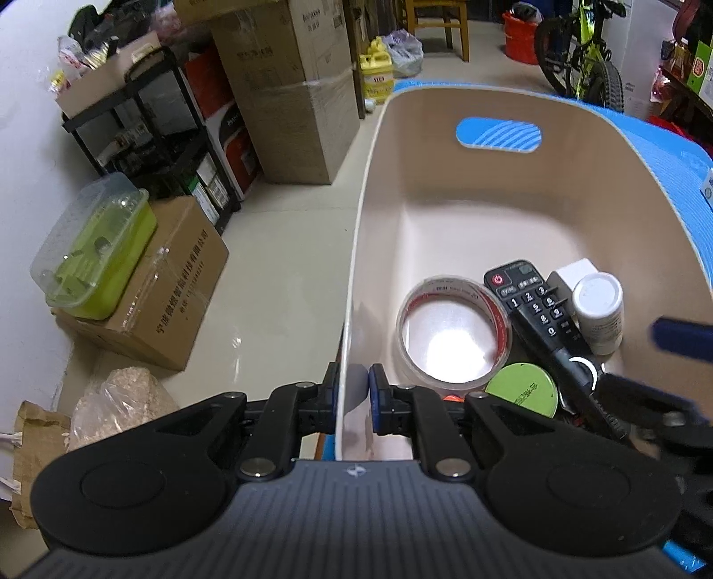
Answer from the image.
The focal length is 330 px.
[request] Estimate how far from the lens the spot at pixel (x=132, y=295) is. (Unit: centimetres)
[reply] Estimated at 59.4 cm.
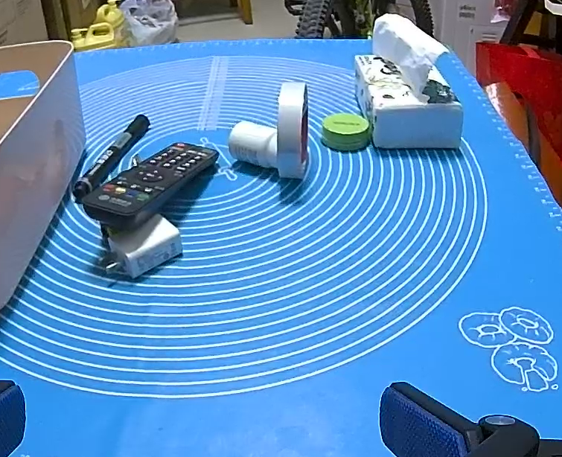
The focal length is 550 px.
[request] Estimate how far from the lens the spot at pixel (x=452, y=379) is. (Unit: centimetres)
[reply] Estimated at 32.8 cm.
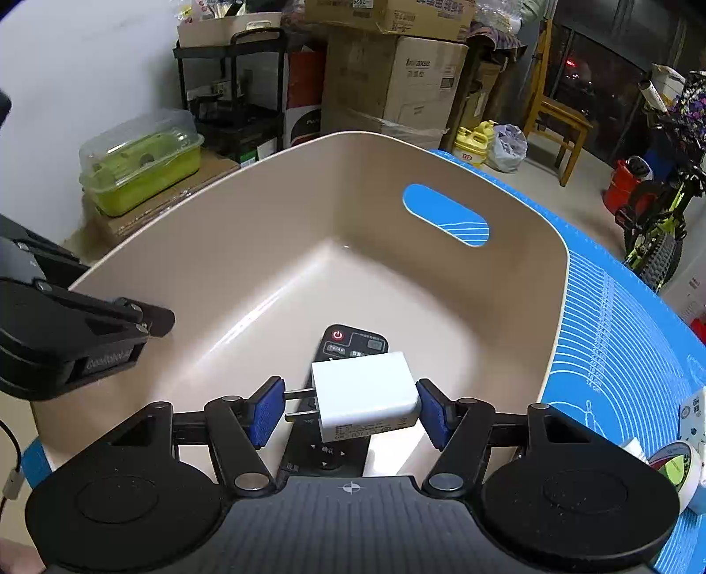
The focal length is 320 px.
[request] Estimate how far from the lens the spot at pixel (x=587, y=440) is. (Unit: centimetres)
[reply] Estimated at 6.2 cm.
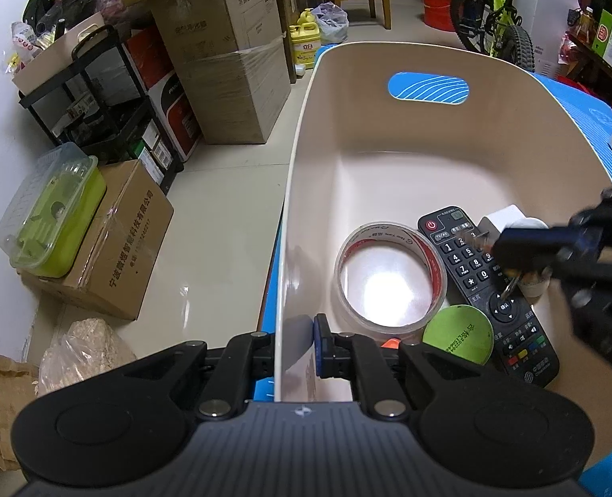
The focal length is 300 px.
[request] Estimate how far from the lens the spot at pixel (x=237, y=302) is. (Unit: centimetres)
[reply] Estimated at 71.1 cm.
